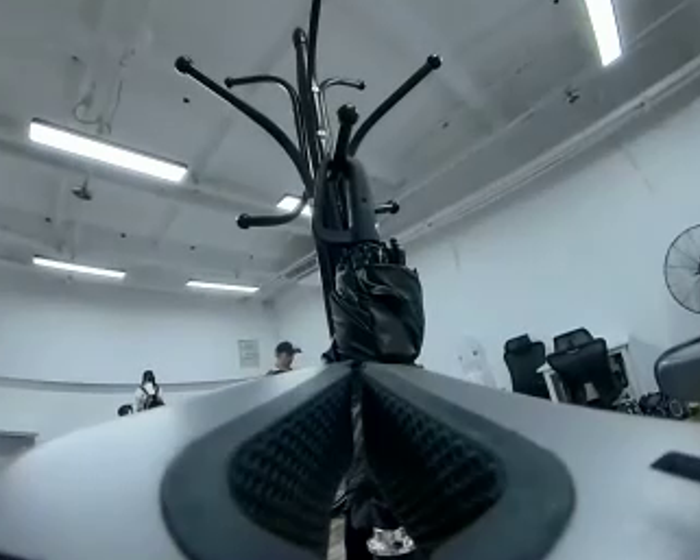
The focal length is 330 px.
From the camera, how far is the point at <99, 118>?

around 1.73 m

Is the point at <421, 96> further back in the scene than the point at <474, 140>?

no

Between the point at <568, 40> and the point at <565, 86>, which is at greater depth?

the point at <565, 86>

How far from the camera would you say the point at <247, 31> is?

around 1.43 m

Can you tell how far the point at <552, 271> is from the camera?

around 2.84 m

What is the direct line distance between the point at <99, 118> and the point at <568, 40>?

around 3.41 m

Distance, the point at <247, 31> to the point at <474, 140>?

around 2.10 m

